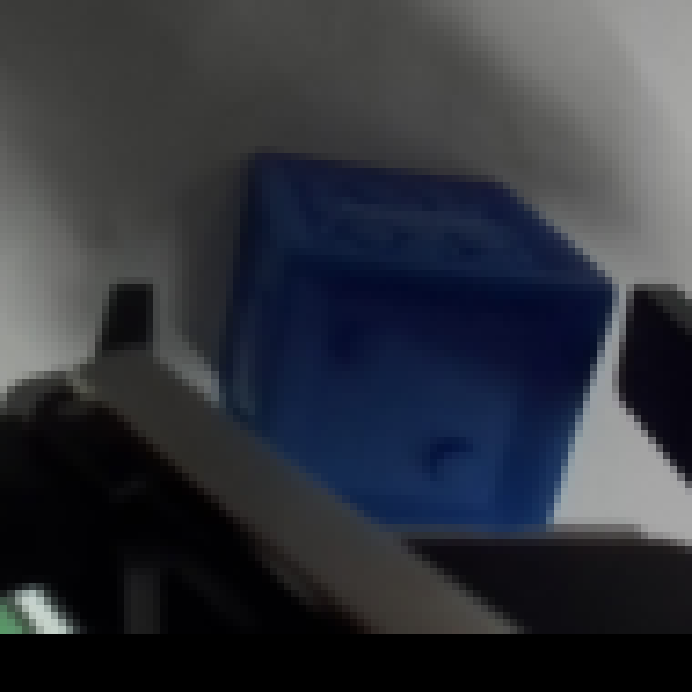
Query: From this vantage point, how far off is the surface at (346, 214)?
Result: 0.157 metres.
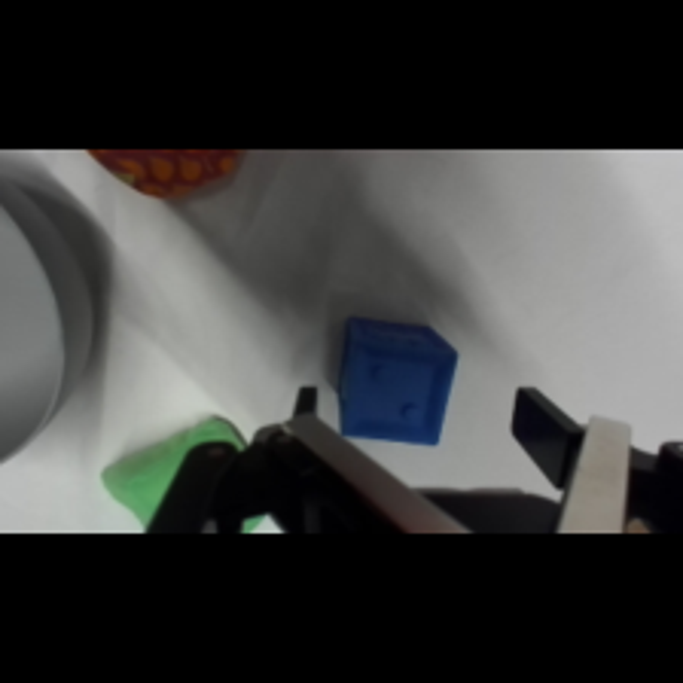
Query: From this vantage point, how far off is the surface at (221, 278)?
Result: 0.221 metres.
